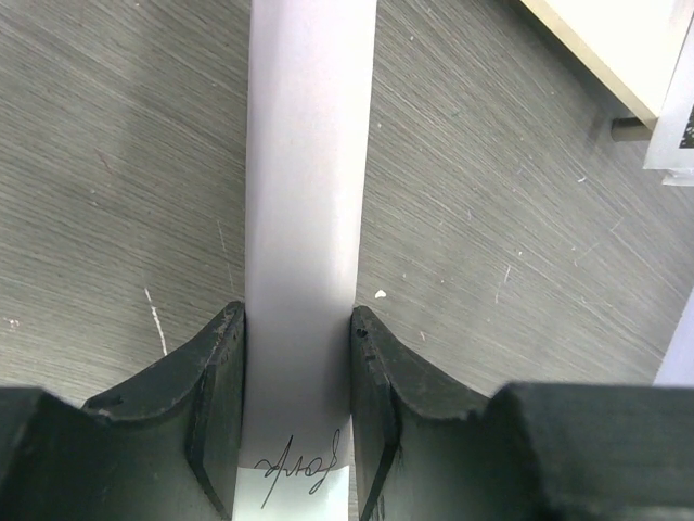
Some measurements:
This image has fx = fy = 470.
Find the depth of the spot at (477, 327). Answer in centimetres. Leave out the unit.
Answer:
45.8
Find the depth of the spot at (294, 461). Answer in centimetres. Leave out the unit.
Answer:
13.2
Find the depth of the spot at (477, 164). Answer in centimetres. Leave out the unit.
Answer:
42.1
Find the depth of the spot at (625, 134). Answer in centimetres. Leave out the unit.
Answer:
52.2
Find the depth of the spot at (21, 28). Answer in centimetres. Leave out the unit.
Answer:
22.2
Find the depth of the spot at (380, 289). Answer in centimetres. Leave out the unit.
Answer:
38.3
